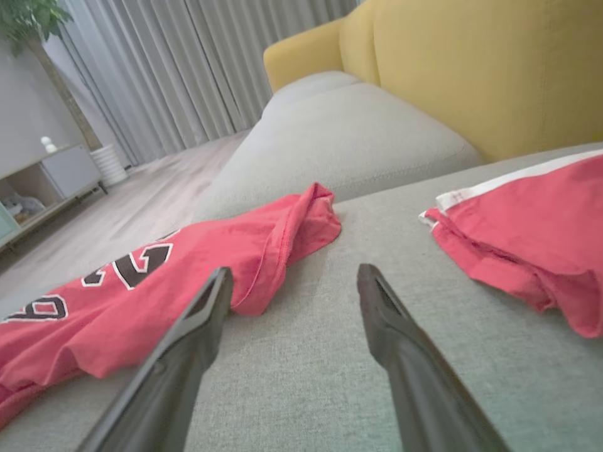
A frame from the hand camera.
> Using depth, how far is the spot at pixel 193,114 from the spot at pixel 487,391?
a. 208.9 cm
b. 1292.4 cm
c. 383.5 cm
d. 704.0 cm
c. 383.5 cm
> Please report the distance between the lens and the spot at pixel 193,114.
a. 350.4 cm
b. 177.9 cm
a. 350.4 cm
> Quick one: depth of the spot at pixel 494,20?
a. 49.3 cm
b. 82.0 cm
a. 49.3 cm
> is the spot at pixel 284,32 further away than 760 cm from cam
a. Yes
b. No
b. No
